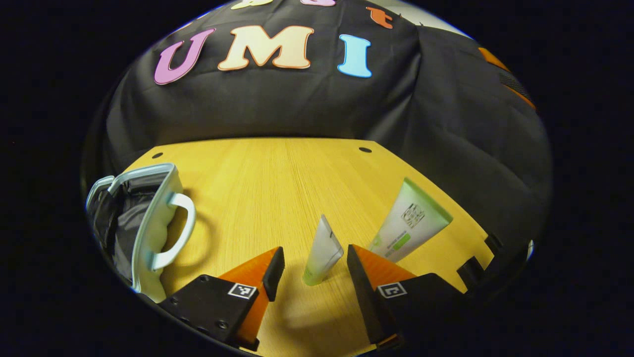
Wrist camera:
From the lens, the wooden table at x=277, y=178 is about 35.6 cm away.
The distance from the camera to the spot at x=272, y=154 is 46.5 cm.
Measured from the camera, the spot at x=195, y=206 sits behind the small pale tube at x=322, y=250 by 12.6 cm.
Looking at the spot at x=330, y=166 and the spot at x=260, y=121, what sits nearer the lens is the spot at x=330, y=166.
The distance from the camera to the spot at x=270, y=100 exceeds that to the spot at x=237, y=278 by 43.3 cm.
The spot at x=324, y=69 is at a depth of 46.6 cm.
